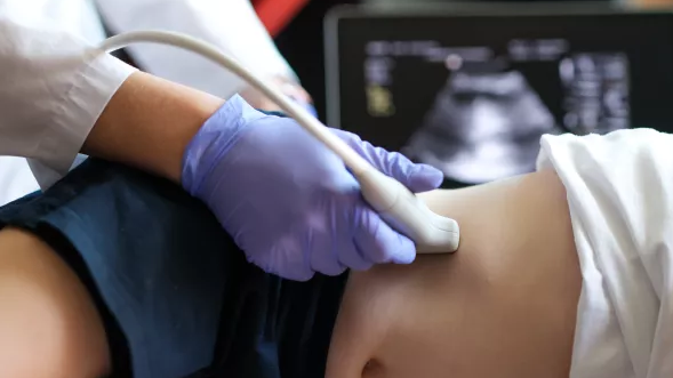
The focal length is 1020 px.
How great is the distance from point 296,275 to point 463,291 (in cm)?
13

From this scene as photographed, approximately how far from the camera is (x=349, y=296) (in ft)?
2.73

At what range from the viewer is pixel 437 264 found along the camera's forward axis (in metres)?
0.82

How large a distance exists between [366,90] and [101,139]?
917 mm

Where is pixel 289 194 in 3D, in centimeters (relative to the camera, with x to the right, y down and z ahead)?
(-3, 0, 74)

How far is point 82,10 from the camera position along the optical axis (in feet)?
3.91

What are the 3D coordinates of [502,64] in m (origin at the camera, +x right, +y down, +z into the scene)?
(0.28, -0.21, 1.71)

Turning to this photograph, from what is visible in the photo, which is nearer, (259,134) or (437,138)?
(259,134)

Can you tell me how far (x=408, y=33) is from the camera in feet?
5.56

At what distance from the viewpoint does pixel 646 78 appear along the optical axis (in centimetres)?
170

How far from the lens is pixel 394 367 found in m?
0.79

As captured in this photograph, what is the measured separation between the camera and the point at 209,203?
2.53 feet

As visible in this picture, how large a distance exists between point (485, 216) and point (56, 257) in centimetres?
35

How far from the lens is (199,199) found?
30.9 inches

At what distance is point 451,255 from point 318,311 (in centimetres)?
12

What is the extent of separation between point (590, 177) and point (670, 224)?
0.08 metres

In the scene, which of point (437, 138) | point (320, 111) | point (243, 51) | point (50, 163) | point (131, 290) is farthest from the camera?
point (320, 111)

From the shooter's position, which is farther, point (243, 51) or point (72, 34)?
point (243, 51)

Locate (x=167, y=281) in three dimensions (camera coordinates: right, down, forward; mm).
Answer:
(-121, 66, 726)

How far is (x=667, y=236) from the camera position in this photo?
2.56ft

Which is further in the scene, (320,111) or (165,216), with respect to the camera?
(320,111)

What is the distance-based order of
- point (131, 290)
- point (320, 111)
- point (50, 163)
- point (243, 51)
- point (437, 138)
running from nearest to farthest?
point (131, 290) → point (50, 163) → point (243, 51) → point (437, 138) → point (320, 111)

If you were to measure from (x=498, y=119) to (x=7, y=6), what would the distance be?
106cm
